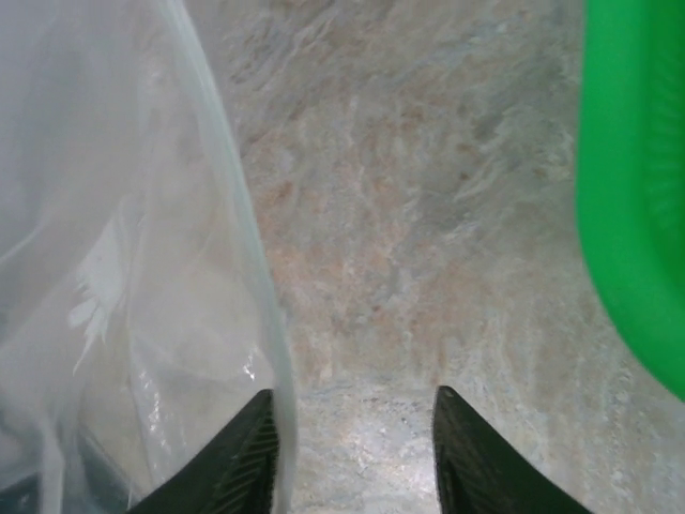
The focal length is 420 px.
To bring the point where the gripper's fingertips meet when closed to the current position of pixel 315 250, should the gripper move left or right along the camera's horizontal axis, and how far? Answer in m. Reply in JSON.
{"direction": "left", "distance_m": 0.024}

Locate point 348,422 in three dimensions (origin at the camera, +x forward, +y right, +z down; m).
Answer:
(0.258, 0.001, 0.102)

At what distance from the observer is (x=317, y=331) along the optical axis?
0.280 meters

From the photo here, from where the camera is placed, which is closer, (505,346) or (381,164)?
(505,346)

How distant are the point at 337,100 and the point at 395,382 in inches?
7.71

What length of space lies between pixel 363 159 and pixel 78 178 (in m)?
0.323

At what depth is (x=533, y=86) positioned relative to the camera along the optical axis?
0.742 feet

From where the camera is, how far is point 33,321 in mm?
424

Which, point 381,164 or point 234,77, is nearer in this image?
point 381,164

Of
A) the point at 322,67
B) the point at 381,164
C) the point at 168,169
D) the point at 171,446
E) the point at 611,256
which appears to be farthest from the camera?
the point at 168,169

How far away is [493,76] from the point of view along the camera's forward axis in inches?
9.39

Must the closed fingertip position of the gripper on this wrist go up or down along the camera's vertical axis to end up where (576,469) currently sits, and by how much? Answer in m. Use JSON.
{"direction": "down", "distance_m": 0.064}

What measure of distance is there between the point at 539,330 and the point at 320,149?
186 mm

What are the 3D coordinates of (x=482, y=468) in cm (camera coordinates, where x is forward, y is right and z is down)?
(6.2, 2.0, 3.2)

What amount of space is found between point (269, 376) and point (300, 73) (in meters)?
0.229

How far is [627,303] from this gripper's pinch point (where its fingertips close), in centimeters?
7.8

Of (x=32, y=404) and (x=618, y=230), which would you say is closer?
(x=618, y=230)

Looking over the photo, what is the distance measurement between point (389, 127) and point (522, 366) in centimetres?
16.4

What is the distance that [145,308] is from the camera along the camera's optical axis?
37.0 centimetres

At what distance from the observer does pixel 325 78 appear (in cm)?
30.6

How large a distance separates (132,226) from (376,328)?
0.268m

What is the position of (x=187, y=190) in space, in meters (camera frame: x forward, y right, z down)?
(0.369, -0.140, -0.060)

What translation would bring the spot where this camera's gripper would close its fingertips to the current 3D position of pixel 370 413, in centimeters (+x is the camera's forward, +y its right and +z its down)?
(15.6, 1.3, 5.9)

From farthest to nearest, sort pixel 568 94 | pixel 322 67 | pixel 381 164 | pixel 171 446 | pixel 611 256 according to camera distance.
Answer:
pixel 171 446, pixel 322 67, pixel 381 164, pixel 568 94, pixel 611 256

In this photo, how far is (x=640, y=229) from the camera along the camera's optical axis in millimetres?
115

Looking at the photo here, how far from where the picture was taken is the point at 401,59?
0.897 ft

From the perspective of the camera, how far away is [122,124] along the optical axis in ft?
1.357
